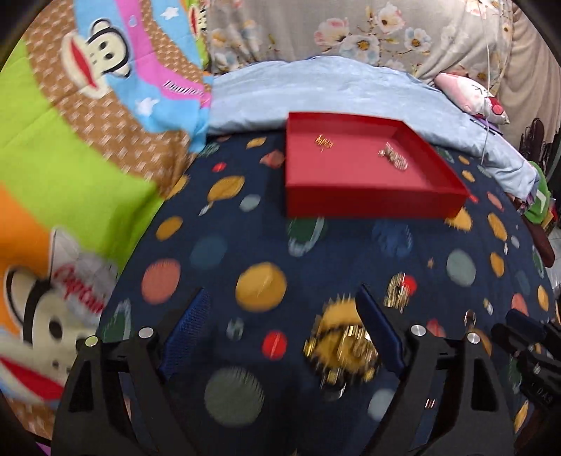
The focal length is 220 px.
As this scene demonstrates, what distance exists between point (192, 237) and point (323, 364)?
0.189 m

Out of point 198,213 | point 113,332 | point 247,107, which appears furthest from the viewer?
point 247,107

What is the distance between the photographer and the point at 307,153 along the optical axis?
34.3cm

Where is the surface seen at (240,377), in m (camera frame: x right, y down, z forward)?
(-0.032, 0.116, 0.136)

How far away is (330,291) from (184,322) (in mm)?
137

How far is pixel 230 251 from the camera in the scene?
0.719 feet

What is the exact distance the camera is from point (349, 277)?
19.4 cm

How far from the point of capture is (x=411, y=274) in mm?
189

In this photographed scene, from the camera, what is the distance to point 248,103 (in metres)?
0.441

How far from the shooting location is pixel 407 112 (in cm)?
44.3

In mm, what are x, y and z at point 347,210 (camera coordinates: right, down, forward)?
(75, -19, 232)

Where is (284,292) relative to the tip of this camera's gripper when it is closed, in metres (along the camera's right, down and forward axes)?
(0.004, 0.023, 0.057)

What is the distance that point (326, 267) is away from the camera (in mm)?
203

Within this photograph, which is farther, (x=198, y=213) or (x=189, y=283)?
(x=198, y=213)

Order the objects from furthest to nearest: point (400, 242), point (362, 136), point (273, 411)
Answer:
point (362, 136) → point (400, 242) → point (273, 411)

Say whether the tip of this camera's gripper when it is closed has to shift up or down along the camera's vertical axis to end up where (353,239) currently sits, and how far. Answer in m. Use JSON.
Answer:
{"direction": "up", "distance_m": 0.022}

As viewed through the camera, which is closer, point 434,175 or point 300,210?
point 300,210

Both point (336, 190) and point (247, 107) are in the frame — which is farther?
point (247, 107)

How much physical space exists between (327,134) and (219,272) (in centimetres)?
33.1

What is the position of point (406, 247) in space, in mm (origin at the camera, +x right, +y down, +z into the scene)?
(140, 22, 211)

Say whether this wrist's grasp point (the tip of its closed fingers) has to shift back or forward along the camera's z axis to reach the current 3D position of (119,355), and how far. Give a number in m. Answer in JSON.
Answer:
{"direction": "back", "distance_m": 0.077}

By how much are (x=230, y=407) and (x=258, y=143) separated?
0.390 m

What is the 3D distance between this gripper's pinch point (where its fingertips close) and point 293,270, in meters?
0.073

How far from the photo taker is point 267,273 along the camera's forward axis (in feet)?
0.659

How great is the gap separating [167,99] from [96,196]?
12.75 inches

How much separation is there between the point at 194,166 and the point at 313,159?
0.203 meters

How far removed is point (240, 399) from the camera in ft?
0.406
